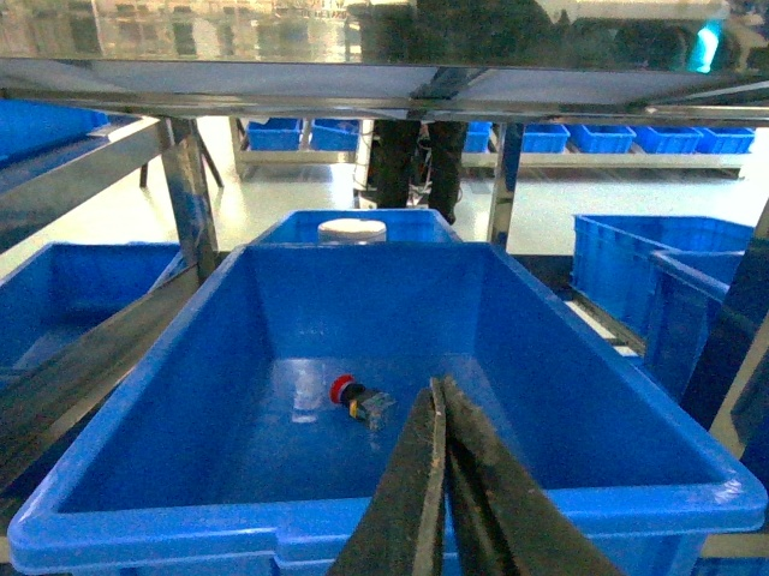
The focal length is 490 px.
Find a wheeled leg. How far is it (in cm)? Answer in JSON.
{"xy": [183, 159], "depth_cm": 93.9}
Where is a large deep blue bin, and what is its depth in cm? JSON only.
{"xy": [220, 465], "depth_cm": 46.8}
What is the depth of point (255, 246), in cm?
64.4
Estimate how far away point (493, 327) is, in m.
0.626
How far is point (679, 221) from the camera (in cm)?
110.1
